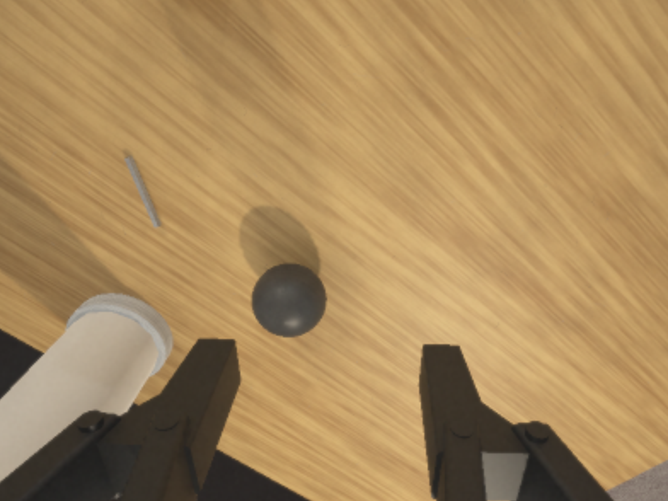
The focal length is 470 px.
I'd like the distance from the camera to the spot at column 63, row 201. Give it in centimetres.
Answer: 40
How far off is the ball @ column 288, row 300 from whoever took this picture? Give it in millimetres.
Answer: 360
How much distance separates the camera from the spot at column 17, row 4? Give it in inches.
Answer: 13
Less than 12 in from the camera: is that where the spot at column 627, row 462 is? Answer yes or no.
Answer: No
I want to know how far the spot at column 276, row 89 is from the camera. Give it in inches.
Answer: 13
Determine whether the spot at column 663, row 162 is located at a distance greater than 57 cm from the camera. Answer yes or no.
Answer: No
